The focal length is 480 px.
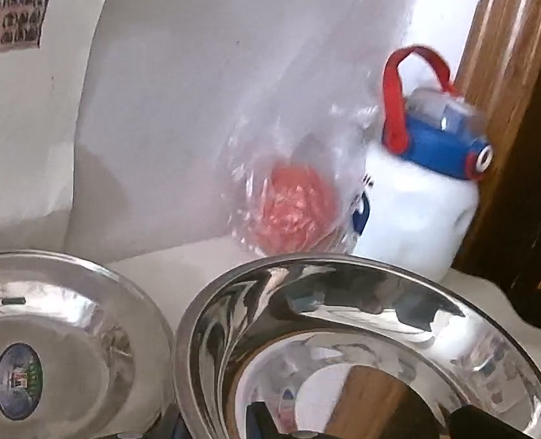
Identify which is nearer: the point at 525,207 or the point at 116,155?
the point at 116,155

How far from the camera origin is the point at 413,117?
1.206 ft

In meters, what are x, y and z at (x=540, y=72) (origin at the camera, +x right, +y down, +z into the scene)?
(0.257, -0.149, 0.397)

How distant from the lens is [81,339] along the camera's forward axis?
0.243 m

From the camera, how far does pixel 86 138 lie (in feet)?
0.894

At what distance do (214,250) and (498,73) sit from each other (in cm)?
31.1

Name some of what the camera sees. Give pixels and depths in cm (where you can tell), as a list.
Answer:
- plate (15, 359): 21.6 cm
- bottle (418, 203): 36.7 cm
- bag (292, 184): 36.0 cm
- tilted bowl (367, 364)

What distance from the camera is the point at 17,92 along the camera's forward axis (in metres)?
0.226

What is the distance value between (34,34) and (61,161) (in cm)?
7.8

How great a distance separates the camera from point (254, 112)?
0.359 m

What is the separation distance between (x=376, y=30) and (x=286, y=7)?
12.7 centimetres

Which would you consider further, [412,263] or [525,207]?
[525,207]

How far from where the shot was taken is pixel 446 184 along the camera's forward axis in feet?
1.192

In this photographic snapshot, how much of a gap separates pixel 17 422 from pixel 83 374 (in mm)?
45

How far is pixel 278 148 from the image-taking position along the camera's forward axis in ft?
1.206

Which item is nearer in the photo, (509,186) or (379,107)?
(379,107)

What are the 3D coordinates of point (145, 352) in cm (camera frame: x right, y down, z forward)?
(-6.1, 6.5, 22.6)

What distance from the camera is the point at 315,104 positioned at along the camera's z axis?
0.378 meters
